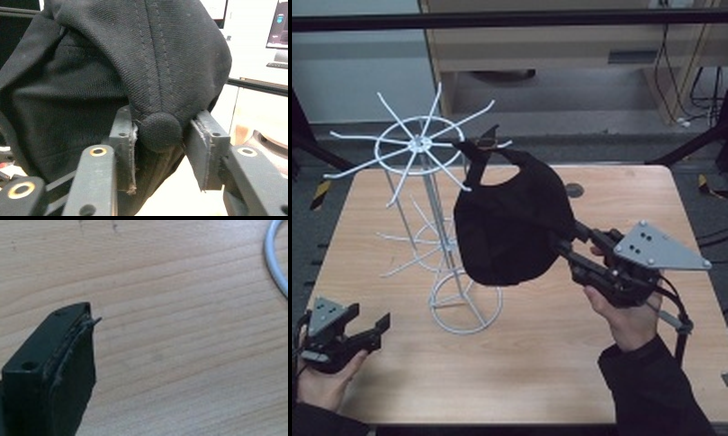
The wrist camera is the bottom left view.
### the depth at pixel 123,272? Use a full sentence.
The scene depth at pixel 123,272 is 21.3 cm.

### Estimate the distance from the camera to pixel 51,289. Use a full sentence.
The camera is separated from pixel 51,289 by 20.5 cm.

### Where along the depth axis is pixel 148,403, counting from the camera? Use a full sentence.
The z-distance from the camera to pixel 148,403 is 16.6 cm.

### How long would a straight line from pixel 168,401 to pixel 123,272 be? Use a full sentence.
Going straight from pixel 168,401 to pixel 123,272 covers 8.4 cm.

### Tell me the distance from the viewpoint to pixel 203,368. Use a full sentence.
Relative to the camera, pixel 203,368 sits at a depth of 17.6 cm.

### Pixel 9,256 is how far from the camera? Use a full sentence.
Looking through the camera, pixel 9,256 is about 22.0 cm away.

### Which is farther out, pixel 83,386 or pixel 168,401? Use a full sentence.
As for pixel 83,386 and pixel 168,401, the farther away is pixel 168,401.

